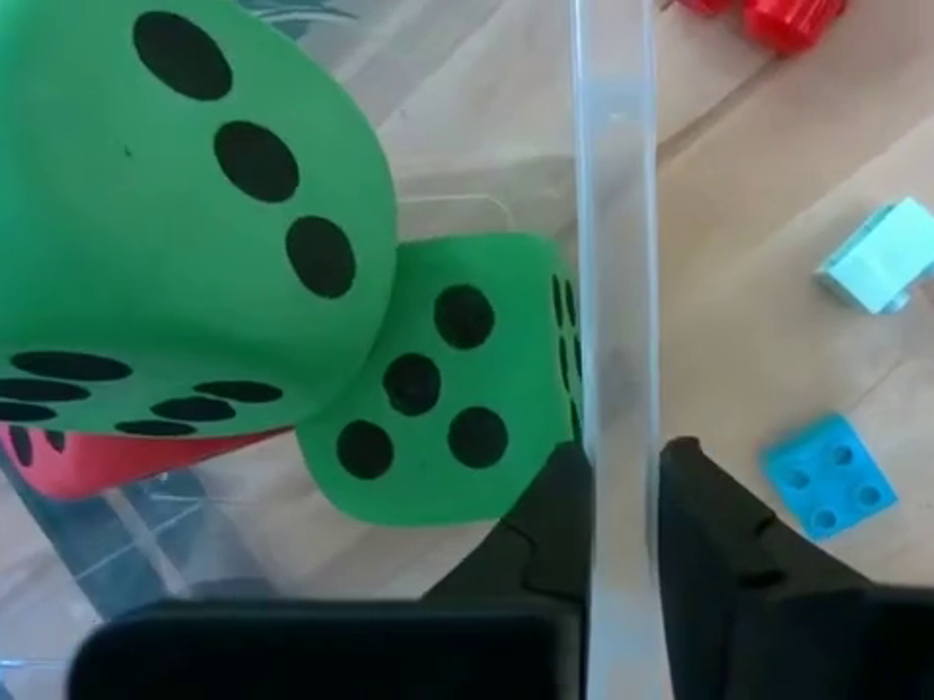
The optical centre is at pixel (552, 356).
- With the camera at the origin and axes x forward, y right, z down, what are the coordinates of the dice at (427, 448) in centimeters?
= (16.9, -3.3, 2.5)
